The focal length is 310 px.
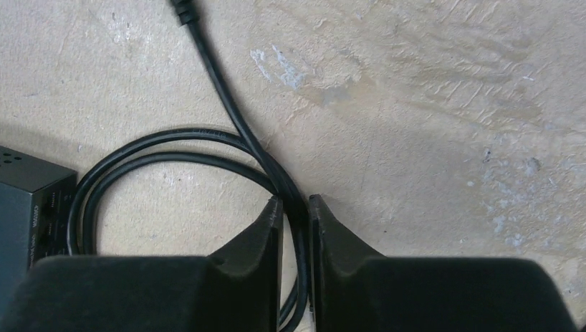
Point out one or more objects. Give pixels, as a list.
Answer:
- black cable (219, 84)

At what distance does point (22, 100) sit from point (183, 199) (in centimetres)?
8.3

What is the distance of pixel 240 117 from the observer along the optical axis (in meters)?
0.137

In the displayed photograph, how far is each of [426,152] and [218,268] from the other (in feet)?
0.424

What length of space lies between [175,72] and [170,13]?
0.077 feet

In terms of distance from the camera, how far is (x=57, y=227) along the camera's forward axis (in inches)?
5.90

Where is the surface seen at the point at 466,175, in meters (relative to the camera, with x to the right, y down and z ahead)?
(0.082, 0.004, 0.145)

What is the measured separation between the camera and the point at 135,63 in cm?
13.4

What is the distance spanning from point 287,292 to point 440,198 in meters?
0.094

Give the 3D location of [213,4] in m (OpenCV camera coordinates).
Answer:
(-0.032, -0.065, 0.125)

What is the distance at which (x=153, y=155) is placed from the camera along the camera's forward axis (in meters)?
0.146

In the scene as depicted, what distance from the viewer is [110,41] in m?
0.132

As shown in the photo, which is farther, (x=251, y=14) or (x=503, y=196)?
(x=503, y=196)

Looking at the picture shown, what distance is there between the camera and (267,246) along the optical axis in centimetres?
8.6

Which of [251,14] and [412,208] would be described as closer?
[251,14]

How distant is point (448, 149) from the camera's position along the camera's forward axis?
0.462ft

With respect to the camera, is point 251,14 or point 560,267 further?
point 560,267

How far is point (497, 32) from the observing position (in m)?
0.124
